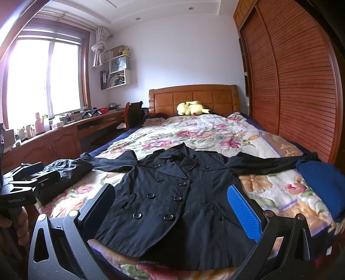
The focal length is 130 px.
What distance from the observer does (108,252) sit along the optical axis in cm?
16.5

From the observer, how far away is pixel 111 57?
1.814 metres

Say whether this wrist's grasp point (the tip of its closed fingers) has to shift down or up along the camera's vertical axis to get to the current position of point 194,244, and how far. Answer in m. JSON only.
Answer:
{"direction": "down", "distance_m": 0.126}

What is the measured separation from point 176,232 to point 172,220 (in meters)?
0.029

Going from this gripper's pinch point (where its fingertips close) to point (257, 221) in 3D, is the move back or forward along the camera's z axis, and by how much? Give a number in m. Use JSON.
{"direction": "back", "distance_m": 0.066}

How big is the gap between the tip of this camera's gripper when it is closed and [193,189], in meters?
0.241

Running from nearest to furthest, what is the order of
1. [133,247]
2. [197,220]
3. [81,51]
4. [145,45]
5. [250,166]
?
[133,247], [197,220], [250,166], [81,51], [145,45]

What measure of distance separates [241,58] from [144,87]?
5.509 ft

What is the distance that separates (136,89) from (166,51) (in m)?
0.822

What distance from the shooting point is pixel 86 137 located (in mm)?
1407

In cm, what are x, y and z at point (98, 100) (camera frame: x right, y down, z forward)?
(-122.9, -78.8, 195.5)

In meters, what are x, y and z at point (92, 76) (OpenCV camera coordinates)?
(-1.276, -1.139, 1.730)

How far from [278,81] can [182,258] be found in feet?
4.243

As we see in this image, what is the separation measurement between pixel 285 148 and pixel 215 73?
5.960 feet

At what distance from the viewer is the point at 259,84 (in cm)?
119.1

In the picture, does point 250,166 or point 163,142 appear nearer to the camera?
point 250,166

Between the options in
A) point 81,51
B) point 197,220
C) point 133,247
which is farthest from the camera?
point 81,51

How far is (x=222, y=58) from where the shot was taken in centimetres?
168.4

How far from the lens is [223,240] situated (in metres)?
0.178

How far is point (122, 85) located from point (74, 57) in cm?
101.3

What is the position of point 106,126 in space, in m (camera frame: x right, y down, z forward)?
(-0.884, -0.280, 1.687)

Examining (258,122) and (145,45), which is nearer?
(258,122)

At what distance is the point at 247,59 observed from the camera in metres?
1.283

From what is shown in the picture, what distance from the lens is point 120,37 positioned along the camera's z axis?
1776 millimetres

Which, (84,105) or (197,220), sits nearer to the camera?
(197,220)

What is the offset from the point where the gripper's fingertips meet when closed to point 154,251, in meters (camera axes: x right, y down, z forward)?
(-0.029, 0.135, 0.043)

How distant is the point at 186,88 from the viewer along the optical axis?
1.928 m
